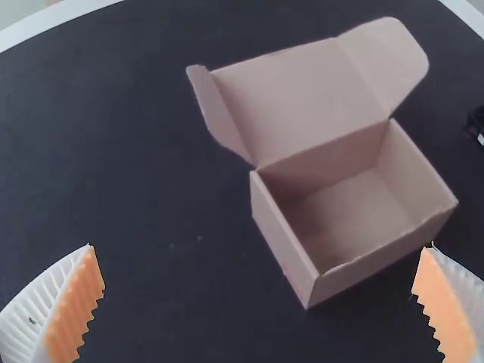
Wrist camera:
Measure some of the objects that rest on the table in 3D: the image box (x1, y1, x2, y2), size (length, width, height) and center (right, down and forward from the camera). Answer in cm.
1. open cardboard box: [187, 18, 458, 308], [24.6, 23.4, 16.8], [9.1, -3.4, 42.5] cm

